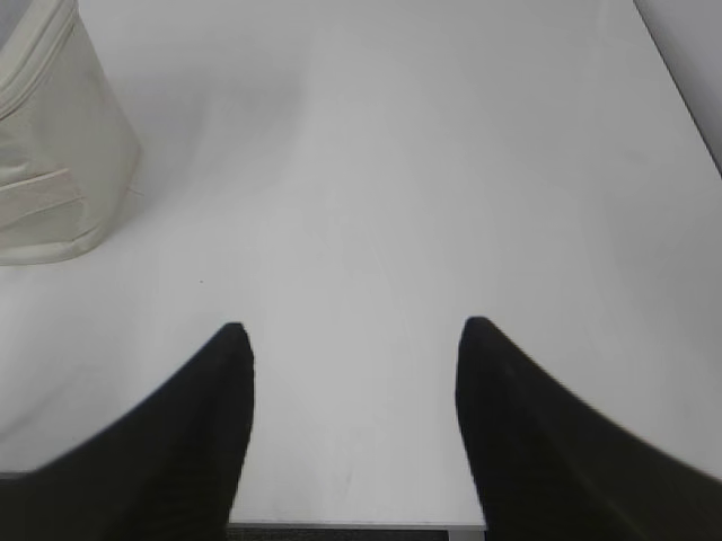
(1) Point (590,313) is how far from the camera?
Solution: 407 millimetres
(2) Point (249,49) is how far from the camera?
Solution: 590 millimetres
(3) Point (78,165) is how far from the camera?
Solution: 390 millimetres
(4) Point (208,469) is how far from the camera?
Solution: 89 millimetres
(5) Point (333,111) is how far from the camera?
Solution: 534 millimetres
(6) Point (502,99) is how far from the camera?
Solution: 542 millimetres
